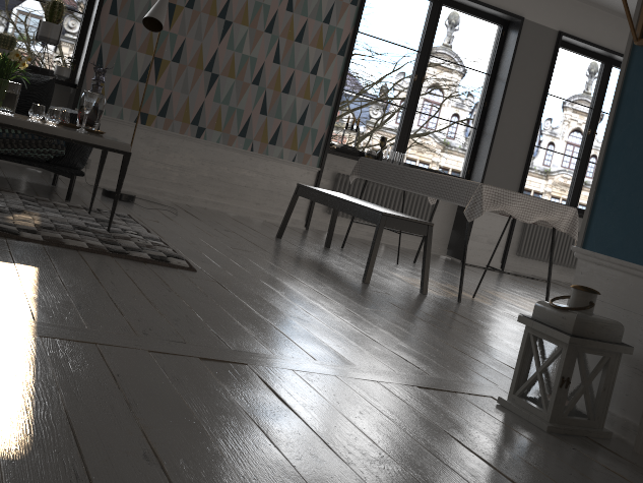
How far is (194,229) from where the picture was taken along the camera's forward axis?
6.31m

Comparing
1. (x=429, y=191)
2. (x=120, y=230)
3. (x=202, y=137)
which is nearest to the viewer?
(x=120, y=230)

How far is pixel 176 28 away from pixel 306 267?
3163 mm

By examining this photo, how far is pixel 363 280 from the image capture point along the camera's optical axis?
5.64m

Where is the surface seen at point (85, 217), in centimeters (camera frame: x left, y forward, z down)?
(138, 538, -15)

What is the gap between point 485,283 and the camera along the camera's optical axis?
300 inches

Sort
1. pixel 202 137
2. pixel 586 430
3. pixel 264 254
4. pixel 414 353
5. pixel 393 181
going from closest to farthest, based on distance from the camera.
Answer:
pixel 586 430 → pixel 414 353 → pixel 264 254 → pixel 393 181 → pixel 202 137

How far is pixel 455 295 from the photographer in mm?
6201

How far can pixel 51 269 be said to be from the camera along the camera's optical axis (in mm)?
3637

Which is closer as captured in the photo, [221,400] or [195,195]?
[221,400]

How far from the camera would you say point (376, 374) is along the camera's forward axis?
3.18 m

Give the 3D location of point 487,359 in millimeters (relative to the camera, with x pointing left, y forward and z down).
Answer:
(-738, 4017, 522)

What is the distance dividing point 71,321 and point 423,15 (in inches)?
1639

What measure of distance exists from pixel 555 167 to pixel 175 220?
141ft

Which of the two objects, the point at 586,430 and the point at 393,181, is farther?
the point at 393,181

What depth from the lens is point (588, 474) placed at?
258 centimetres

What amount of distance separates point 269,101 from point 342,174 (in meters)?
1.14

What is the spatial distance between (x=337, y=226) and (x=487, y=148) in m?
1.76

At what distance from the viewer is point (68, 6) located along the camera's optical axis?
3659 cm

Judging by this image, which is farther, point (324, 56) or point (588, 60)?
point (588, 60)

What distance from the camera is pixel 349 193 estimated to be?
891cm

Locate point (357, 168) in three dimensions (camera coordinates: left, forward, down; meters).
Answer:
(-0.30, 7.42, -0.61)

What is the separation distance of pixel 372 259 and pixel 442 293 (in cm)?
73
